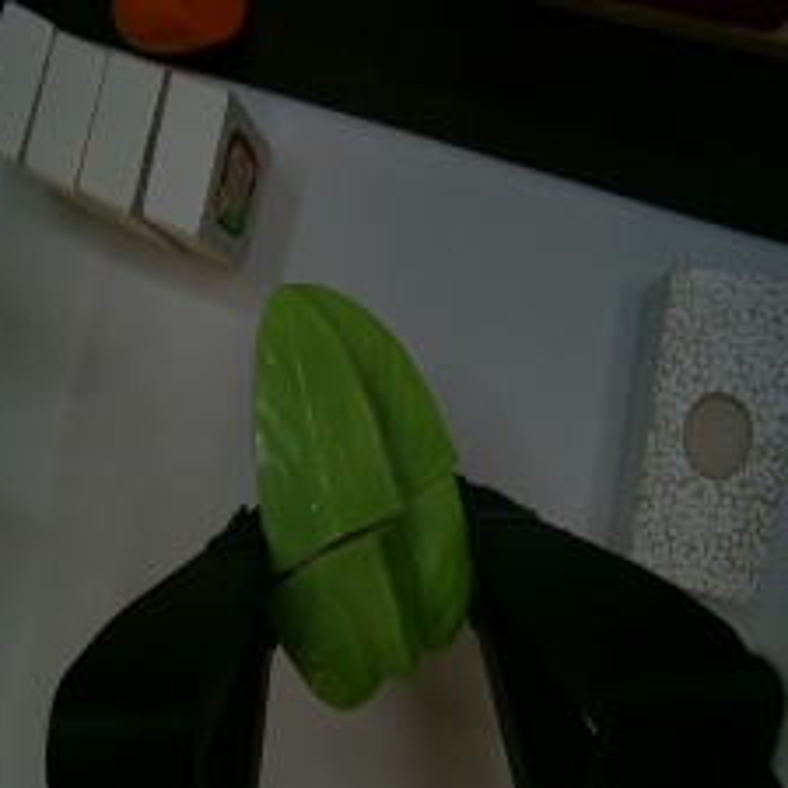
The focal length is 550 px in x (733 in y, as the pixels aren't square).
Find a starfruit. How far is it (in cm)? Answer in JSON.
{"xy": [348, 474], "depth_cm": 10.5}
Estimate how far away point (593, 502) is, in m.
0.183
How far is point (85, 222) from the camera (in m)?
0.228
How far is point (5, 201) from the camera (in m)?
0.237
